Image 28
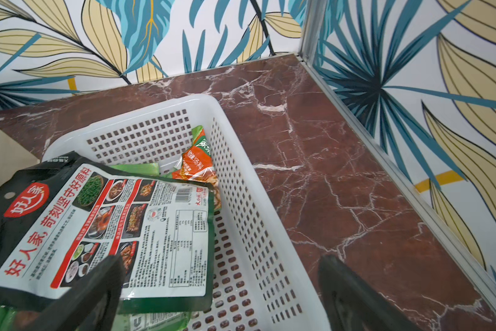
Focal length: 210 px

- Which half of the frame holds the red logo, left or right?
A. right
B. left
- B
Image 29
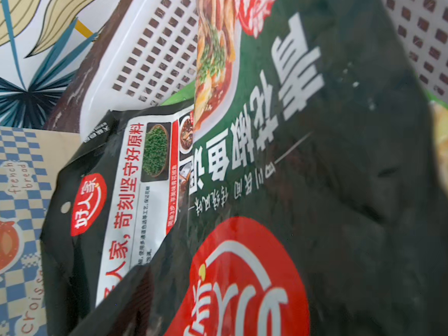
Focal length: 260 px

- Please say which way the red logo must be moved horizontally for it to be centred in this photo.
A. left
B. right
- B
